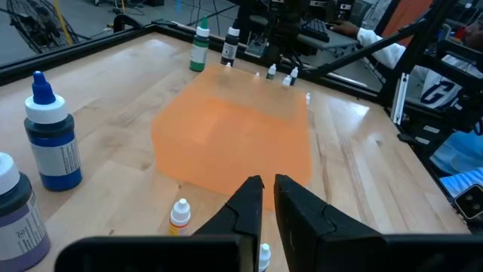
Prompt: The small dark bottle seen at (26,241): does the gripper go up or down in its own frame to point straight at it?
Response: Down

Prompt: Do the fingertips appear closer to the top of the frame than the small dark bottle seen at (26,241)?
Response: Yes

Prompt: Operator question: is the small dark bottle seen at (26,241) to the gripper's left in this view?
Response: Yes

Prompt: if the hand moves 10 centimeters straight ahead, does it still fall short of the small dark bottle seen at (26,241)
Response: No

